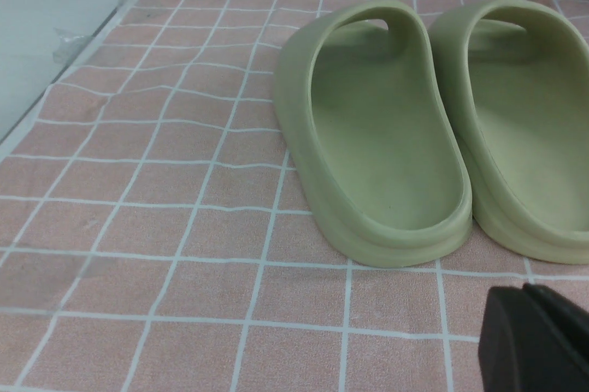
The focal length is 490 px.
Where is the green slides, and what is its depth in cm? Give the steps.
Location: (391, 137)
Opposite edges: (293, 161), (447, 117)
Span in pixels = sqrt((447 - 293)**2 + (161 - 117)**2) = 160 px
Real span ~ 9.7 cm
Distance = focal length * real span / span in pixels = 490 * 9.7 / 160 = 29.7 cm
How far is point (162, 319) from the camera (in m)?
0.25
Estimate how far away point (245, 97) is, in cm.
38.7
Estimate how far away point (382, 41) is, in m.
0.38
